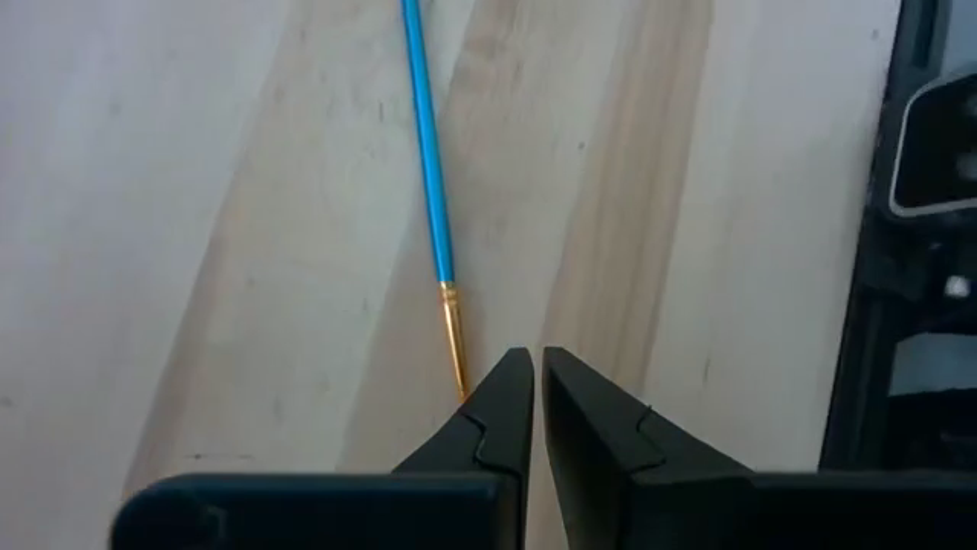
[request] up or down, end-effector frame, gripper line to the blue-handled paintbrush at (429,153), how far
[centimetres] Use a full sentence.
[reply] Seen from the wrist camera, the blue-handled paintbrush at (429,153) sits off the gripper axis vertically, at 4.2 centimetres up.
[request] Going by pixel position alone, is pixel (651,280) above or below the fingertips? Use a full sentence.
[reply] In the frame, pixel (651,280) is above the fingertips.
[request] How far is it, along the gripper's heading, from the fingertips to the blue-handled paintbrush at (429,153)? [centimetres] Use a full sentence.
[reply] To be level with the blue-handled paintbrush at (429,153), the gripper must still advance 4.1 centimetres.
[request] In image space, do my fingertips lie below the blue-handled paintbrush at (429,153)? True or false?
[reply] True.
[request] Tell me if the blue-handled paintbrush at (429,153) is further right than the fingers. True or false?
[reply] false
